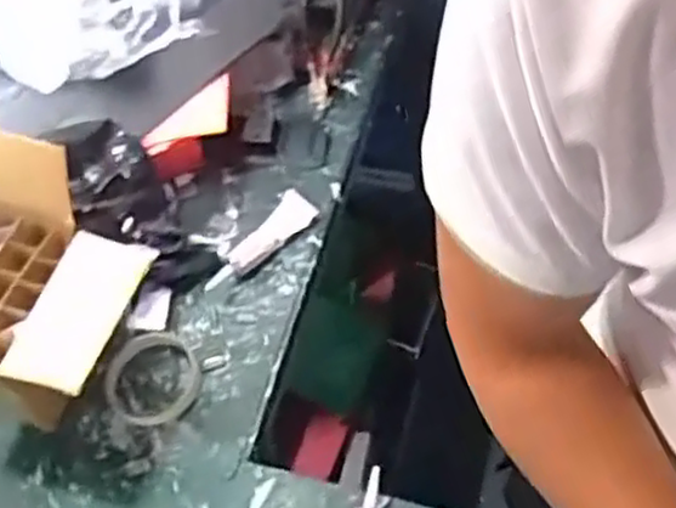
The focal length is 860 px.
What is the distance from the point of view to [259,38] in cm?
89.3

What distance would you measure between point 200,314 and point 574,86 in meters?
0.616

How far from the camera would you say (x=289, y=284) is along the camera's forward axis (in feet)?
2.758

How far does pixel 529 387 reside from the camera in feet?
1.497

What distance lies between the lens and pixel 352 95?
95.8 cm

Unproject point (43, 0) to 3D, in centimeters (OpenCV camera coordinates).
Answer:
(-42.8, -36.7, 125.0)

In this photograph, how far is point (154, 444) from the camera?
77.2 cm

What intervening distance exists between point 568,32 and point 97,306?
0.527 meters

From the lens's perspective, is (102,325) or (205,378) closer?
(102,325)

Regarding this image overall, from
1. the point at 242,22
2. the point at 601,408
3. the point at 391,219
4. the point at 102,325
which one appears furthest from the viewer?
the point at 391,219

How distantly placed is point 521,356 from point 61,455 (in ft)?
1.619

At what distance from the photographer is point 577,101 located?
0.847 ft

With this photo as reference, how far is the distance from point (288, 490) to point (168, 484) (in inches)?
4.20

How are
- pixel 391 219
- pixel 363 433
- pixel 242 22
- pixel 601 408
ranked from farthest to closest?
1. pixel 391 219
2. pixel 363 433
3. pixel 242 22
4. pixel 601 408

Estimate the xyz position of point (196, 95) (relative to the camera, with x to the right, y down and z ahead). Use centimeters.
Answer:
(-14.5, -16.2, 88.0)

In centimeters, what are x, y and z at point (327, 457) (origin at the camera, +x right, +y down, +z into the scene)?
(-1.7, 31.4, 132.8)

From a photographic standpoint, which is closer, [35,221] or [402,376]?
[35,221]

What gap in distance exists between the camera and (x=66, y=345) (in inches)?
26.55

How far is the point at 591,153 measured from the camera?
27.2 cm

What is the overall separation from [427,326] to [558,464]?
82.6cm

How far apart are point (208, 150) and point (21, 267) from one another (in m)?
0.256

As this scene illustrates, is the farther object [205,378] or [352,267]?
[352,267]

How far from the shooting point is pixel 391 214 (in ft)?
4.924
